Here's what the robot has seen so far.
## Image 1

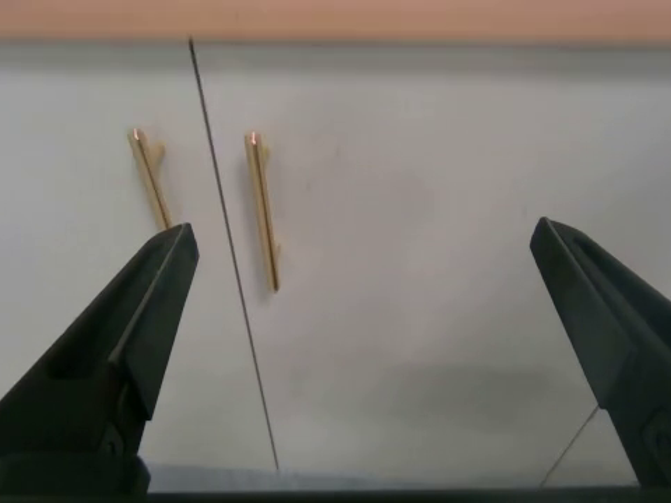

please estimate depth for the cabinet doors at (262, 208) 34.2 centimetres
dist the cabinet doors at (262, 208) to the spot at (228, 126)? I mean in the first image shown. 6.3 centimetres
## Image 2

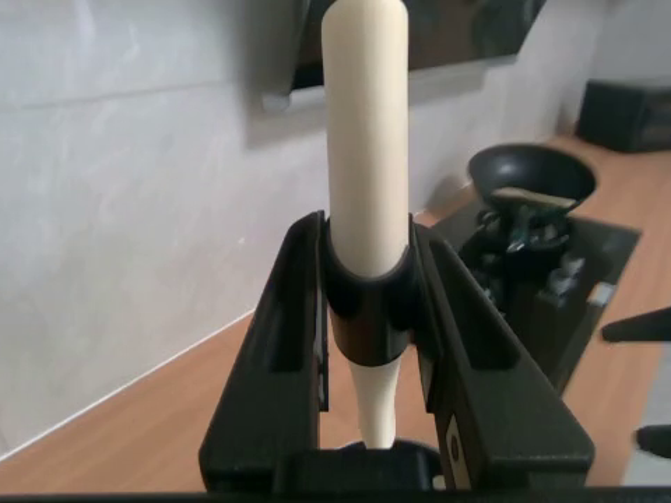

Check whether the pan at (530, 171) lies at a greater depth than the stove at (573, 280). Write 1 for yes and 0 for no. 1
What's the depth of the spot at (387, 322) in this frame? 10.7 centimetres
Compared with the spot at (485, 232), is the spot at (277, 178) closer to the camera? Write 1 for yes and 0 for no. 1
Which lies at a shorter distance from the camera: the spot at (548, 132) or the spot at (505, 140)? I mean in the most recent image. the spot at (505, 140)
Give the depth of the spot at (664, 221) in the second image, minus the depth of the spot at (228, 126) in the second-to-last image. 80.8 centimetres
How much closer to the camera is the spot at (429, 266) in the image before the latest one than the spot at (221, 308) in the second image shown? 39.2 centimetres
